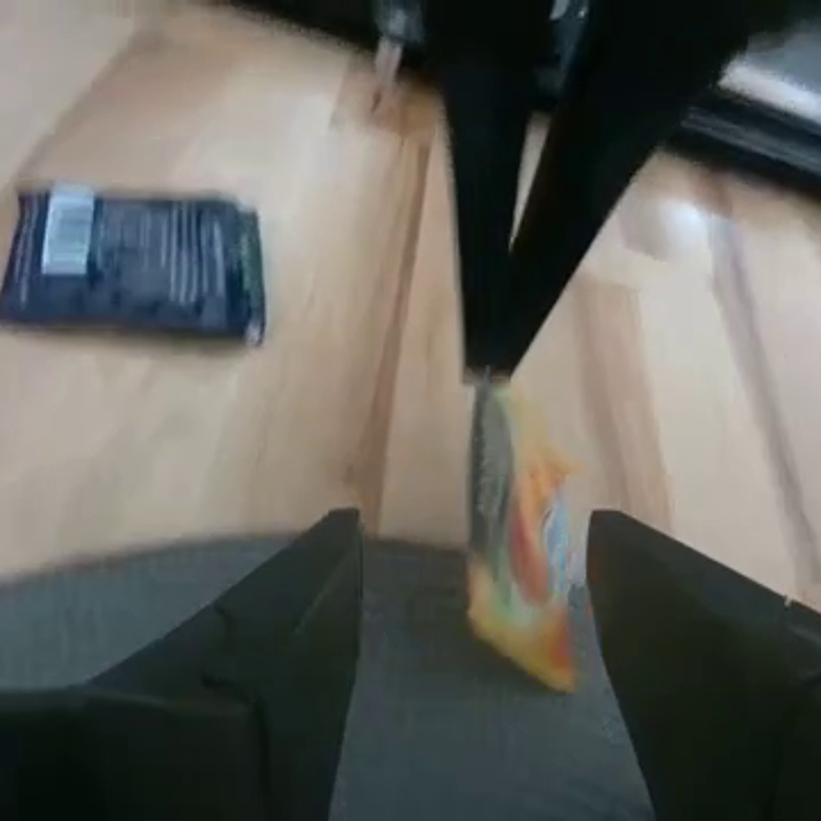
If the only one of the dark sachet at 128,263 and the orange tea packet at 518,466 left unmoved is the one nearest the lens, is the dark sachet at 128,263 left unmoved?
no
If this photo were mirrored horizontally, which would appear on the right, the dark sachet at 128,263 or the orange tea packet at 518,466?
the dark sachet
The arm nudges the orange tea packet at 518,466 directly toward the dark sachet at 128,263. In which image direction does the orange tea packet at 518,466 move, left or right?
left
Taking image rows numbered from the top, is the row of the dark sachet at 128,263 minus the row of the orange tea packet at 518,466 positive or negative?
negative
